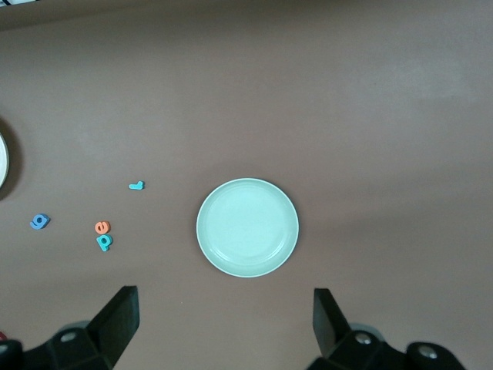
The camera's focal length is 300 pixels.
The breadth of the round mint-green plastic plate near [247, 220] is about 198 millimeters.
